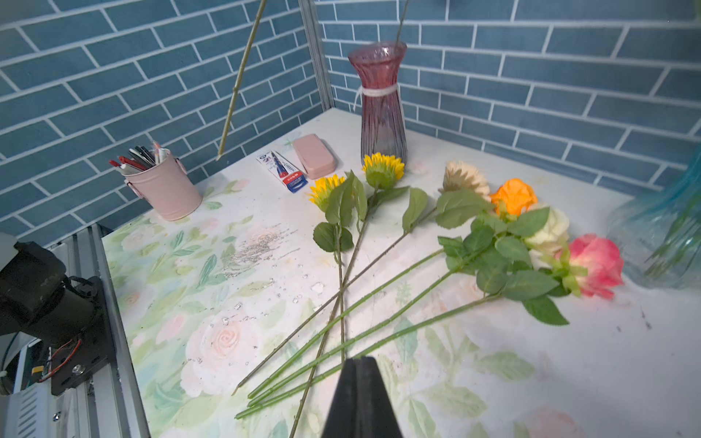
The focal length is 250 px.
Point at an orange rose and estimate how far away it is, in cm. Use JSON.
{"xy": [517, 195], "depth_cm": 38.3}
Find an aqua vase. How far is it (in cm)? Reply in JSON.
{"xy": [641, 233], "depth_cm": 29.7}
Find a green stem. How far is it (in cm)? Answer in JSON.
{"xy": [449, 314], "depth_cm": 32.6}
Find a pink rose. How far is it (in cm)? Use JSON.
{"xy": [595, 251], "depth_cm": 29.9}
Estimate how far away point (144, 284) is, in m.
0.439
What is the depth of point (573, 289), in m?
0.317
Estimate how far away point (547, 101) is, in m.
0.447
